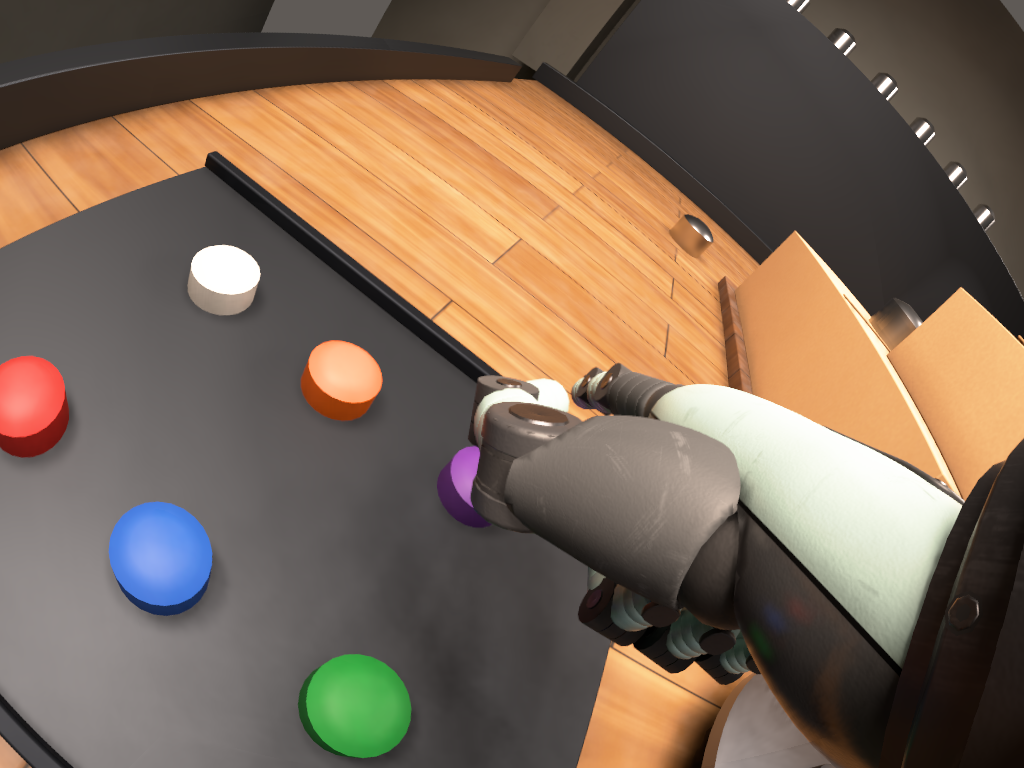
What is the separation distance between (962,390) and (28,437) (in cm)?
65.4

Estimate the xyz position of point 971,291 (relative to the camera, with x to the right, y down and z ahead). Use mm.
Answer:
(1826, -368, 1415)

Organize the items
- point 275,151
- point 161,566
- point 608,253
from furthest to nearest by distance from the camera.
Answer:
point 608,253 > point 275,151 > point 161,566

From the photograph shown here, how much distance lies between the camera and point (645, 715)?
272 millimetres

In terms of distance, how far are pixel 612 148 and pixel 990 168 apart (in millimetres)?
1812

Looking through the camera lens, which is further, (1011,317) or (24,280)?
(1011,317)

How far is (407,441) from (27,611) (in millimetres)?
200

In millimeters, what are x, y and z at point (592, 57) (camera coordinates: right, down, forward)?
(336, -1362, 1805)

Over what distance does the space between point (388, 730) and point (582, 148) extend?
1238 millimetres

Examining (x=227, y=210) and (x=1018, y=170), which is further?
(x=1018, y=170)

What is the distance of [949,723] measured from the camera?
0.96 inches

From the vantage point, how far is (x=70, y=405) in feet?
0.531

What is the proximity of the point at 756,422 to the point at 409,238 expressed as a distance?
430mm

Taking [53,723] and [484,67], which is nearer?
[53,723]

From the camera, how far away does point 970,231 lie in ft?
4.309

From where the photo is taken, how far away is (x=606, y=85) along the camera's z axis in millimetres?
1565

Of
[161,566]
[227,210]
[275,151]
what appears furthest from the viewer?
[275,151]

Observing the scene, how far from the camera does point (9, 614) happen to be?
0.335ft

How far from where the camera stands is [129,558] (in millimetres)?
131

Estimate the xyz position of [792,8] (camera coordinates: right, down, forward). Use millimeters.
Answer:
(941, -1259, 1194)

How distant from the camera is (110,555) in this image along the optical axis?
131 millimetres

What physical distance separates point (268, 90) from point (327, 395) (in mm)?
503

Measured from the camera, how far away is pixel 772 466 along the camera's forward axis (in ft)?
0.222
